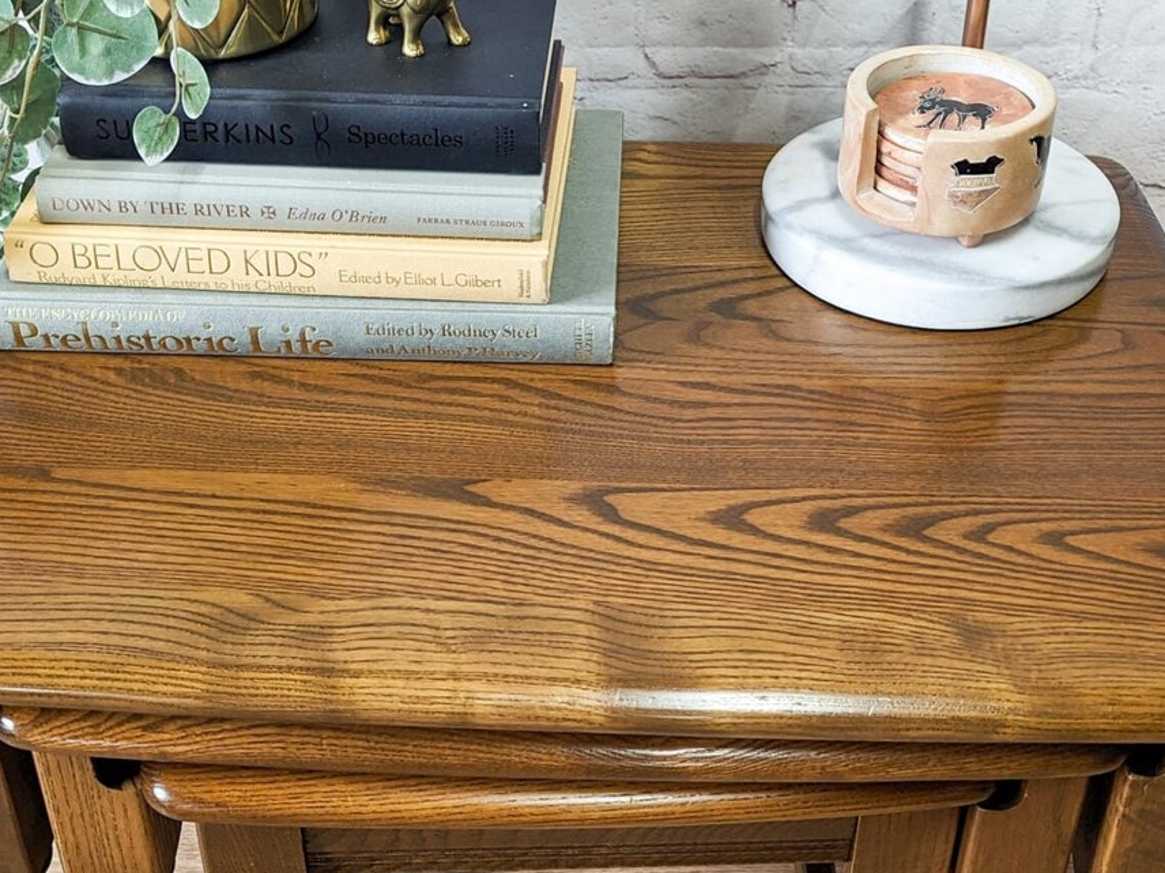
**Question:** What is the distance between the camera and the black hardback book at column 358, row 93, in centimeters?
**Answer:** ~97.2 centimeters.

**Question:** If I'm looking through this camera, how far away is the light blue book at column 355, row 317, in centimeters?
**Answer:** ~99.7 centimeters.

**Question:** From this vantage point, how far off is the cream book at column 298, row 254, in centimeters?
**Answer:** ~99.1 centimeters.

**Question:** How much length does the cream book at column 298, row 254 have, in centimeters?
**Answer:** ~21.6 centimeters.

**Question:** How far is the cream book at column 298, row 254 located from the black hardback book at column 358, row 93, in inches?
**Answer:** ~2.7 inches.

